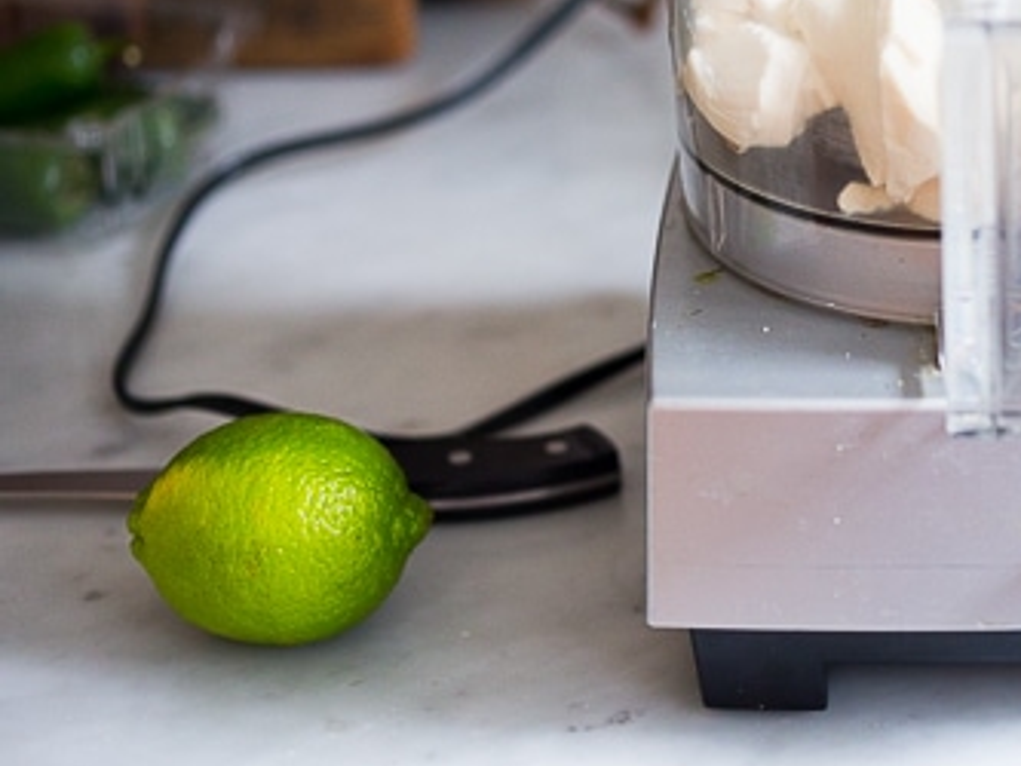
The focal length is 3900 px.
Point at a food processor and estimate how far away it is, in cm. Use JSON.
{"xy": [988, 249], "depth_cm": 93.7}
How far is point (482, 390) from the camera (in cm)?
116.3
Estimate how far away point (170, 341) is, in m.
1.197
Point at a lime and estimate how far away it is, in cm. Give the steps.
Location: (277, 528)
Edges: (133, 543), (430, 513)
Size in the image = sqrt((430 - 133)**2 + (543 - 513)**2) = 299 px
Real size ~ 7.7 cm
Depth = focal length * real size / size in the image = 3900 * 7.7 / 299 = 100.4 cm
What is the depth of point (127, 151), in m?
1.271
